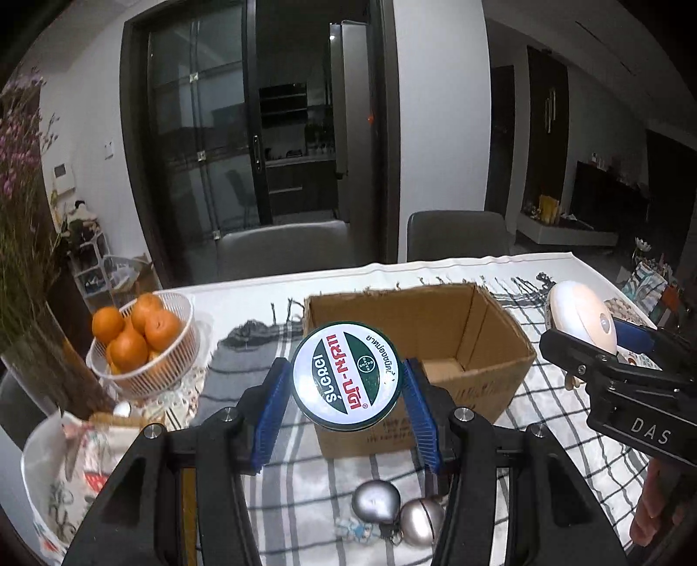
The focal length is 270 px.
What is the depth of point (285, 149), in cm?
306.2
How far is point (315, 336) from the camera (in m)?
0.11
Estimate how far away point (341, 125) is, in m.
1.35
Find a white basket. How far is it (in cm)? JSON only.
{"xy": [168, 368], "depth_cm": 36.2}
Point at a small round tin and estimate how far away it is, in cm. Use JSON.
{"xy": [347, 368], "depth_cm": 10.6}
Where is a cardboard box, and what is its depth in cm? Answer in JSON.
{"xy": [470, 346], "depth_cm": 36.1}
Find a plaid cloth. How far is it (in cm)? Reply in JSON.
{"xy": [296, 498], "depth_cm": 24.5}
